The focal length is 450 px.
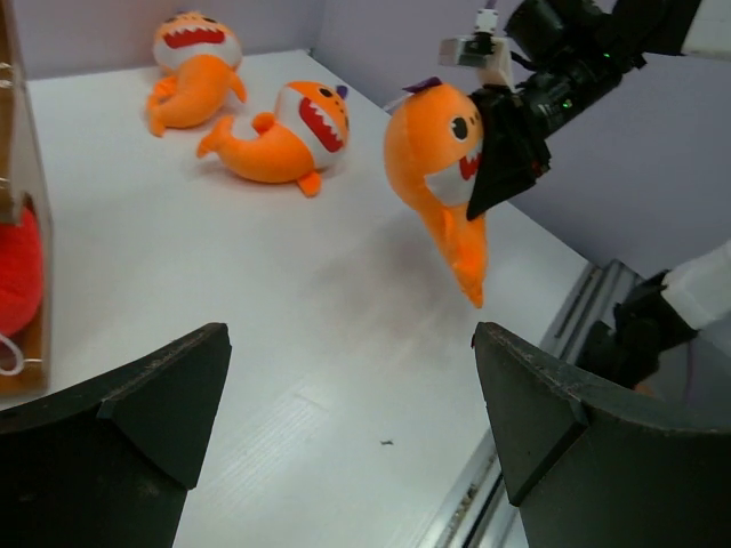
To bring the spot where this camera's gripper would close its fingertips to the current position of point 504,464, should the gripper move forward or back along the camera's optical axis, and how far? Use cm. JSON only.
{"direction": "back", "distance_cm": 3.1}

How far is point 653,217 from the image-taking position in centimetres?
72.7

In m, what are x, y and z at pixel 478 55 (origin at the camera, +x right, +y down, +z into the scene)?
(0.101, -0.208, 0.410)

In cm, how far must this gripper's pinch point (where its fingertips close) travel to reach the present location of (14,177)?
24.4

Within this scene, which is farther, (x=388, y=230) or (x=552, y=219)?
(x=552, y=219)

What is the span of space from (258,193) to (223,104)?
16.4 centimetres

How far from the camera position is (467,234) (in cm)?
46.1

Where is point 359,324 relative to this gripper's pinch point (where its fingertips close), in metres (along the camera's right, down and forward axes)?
(-0.005, 0.033, 0.344)

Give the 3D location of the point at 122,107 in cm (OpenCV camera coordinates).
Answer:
(-33.1, -23.2, 59.5)

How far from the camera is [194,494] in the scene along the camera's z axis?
1.085 feet

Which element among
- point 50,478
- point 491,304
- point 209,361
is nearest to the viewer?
point 50,478

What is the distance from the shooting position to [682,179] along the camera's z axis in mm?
680

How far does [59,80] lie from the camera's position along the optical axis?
587 millimetres

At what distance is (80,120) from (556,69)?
554mm

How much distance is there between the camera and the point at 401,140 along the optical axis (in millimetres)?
421

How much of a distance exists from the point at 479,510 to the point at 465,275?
0.221 m

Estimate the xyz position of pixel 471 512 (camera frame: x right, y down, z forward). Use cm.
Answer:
(9.2, 20.8, 39.9)

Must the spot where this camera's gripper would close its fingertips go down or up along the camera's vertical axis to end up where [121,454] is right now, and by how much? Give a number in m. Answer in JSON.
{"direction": "down", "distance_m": 0.017}

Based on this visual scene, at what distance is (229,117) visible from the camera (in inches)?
21.94

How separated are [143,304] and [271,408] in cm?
15.6

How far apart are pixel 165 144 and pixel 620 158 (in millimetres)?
687

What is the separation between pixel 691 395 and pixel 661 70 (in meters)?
0.466

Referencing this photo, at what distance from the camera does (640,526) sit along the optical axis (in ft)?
0.208

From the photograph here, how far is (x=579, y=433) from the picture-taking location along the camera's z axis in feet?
0.249

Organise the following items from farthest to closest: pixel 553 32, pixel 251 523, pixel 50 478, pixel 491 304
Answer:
pixel 491 304
pixel 553 32
pixel 251 523
pixel 50 478

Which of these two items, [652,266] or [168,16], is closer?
[168,16]

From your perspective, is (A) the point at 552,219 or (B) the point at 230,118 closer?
(B) the point at 230,118
